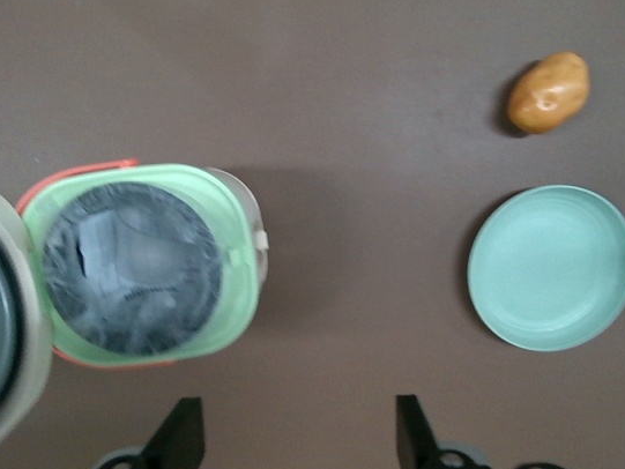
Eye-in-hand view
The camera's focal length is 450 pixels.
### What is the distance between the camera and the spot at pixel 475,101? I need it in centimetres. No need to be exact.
50 centimetres

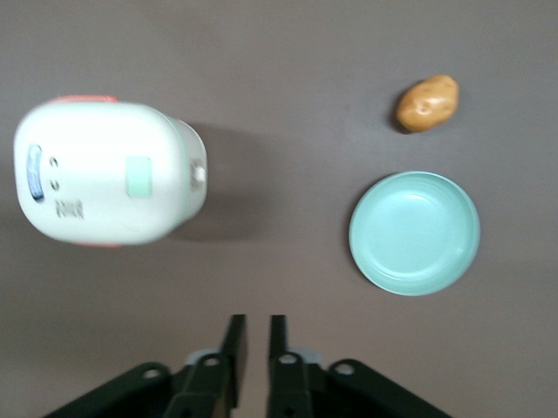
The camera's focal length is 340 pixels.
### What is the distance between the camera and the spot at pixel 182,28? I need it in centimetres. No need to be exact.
51 centimetres

